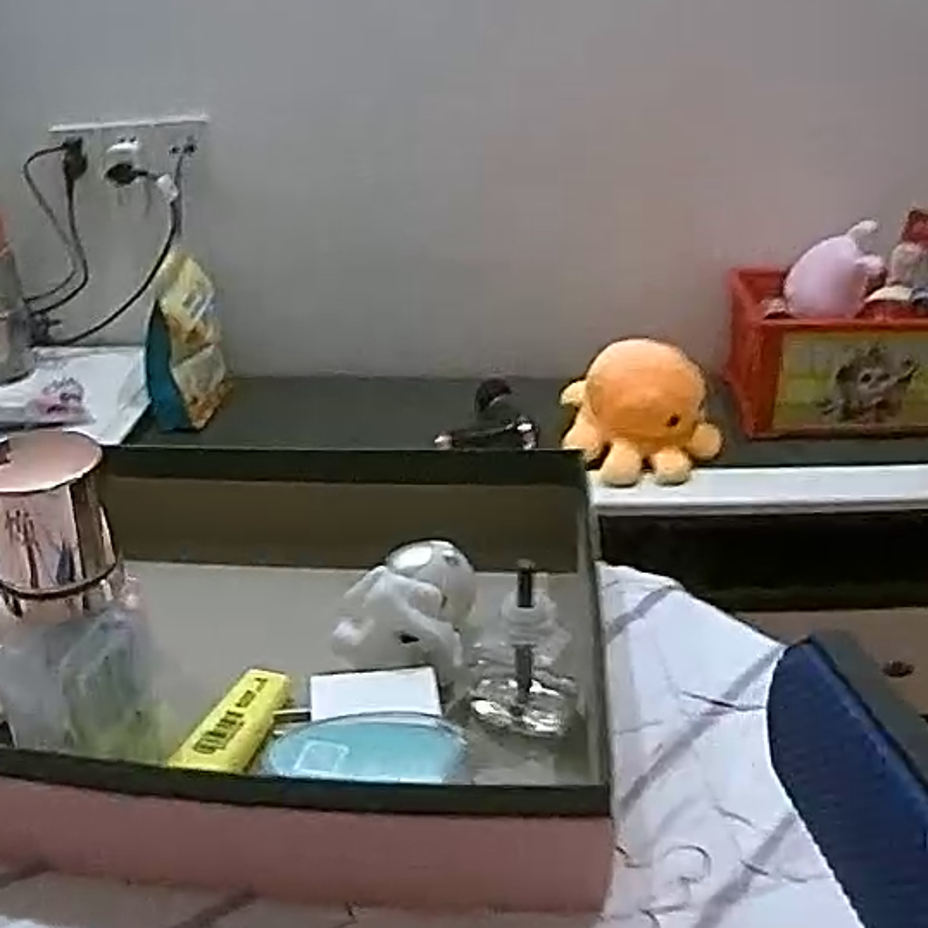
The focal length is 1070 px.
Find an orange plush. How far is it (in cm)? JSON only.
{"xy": [642, 435], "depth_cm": 118.8}
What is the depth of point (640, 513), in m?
1.140
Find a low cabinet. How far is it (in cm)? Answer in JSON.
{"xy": [823, 495], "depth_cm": 109.6}
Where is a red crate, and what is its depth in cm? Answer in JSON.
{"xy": [858, 366], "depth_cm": 119.3}
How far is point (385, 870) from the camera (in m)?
0.312
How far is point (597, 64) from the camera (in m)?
1.336
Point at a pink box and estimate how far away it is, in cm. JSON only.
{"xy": [237, 832], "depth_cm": 31.7}
